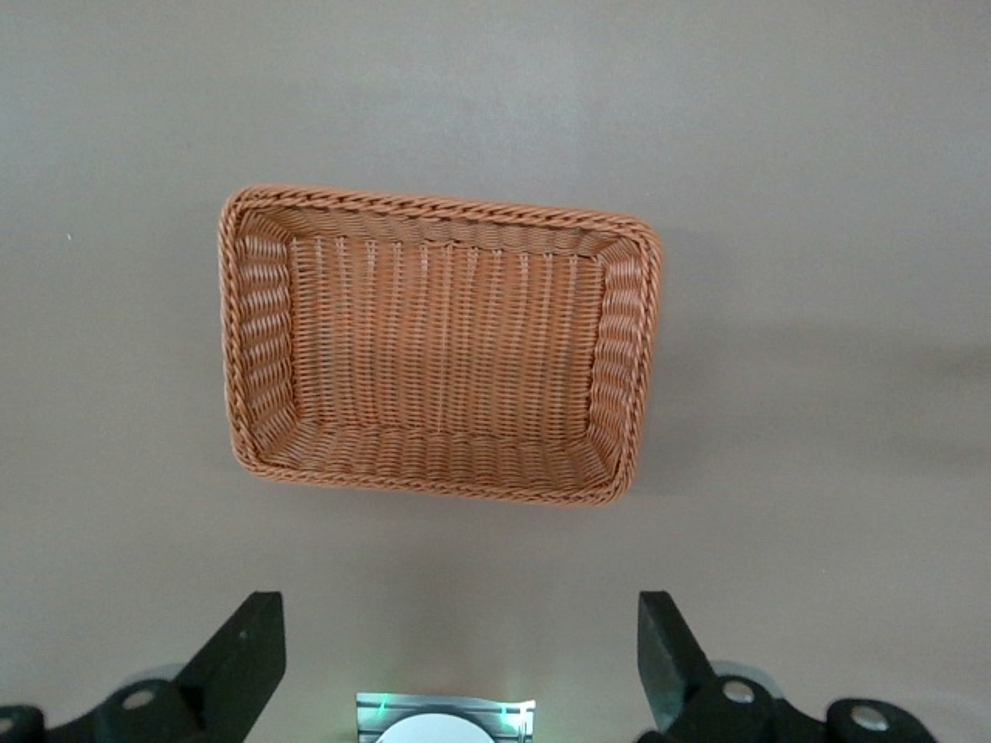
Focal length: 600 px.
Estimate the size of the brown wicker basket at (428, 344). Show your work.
Physical span ~ 34.5 cm
Edges: (224, 328), (650, 363)
Span in pixels = sqrt((650 - 224)**2 + (363 - 328)**2) = 427 px
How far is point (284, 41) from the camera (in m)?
0.48
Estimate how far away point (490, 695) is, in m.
0.65
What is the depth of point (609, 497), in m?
0.52
